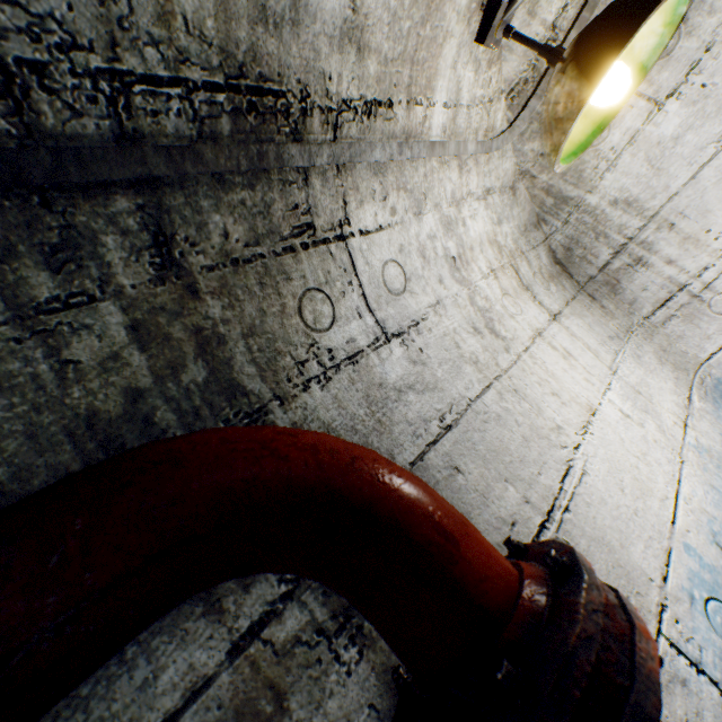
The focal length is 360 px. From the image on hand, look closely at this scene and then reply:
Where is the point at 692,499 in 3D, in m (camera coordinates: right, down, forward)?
(1.11, 0.46, 1.21)

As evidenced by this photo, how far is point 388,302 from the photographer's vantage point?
112 cm

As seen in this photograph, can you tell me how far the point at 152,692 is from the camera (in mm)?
521

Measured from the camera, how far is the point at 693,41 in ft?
4.59

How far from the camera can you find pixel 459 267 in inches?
55.8

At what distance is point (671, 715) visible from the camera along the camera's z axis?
0.76 m

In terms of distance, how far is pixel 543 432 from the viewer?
1171 mm

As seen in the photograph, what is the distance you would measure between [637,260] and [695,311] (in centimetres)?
37

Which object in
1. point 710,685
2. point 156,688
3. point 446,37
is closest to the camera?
point 156,688

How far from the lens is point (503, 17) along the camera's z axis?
3.74 feet

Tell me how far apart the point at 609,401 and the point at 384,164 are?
122cm

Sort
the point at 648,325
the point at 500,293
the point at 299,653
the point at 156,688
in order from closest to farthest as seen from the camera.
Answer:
the point at 156,688, the point at 299,653, the point at 500,293, the point at 648,325

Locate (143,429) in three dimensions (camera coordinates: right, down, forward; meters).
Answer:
(-0.39, 0.12, 0.65)

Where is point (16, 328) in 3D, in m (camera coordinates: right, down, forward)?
(-0.53, -0.05, 0.55)

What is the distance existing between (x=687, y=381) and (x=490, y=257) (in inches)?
45.2

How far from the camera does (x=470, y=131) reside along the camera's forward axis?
142cm

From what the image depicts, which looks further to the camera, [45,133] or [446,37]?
[446,37]

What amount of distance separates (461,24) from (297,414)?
1.27 m

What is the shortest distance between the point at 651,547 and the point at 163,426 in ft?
4.28

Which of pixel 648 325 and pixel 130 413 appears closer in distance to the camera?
pixel 130 413

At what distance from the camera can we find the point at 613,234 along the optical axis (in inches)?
73.8

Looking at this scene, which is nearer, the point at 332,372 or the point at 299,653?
the point at 299,653

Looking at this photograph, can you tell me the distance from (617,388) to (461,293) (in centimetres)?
78
